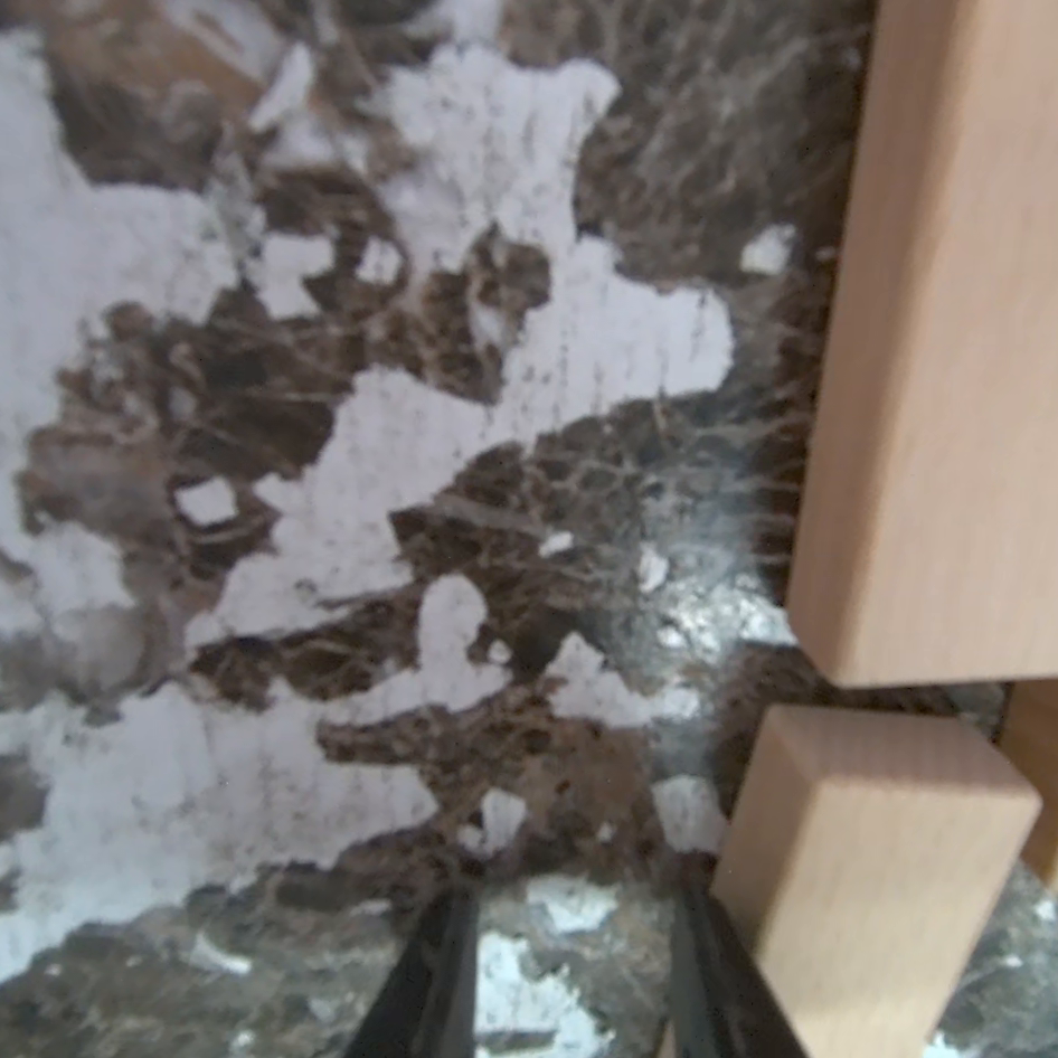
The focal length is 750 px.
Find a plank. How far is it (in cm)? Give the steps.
Pixel: (881, 819)
Edges: (724, 844), (966, 959)
Size in pixels = sqrt((966 - 724)^2 + (959 - 844)^2) = 268 px
Real size ≈ 3.2 cm
Depth = focal length * real size / size in pixels = 750 * 3.2 / 268 = 9.0 cm
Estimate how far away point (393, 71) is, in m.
0.06
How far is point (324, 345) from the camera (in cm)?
7.1
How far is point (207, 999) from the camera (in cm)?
9.7
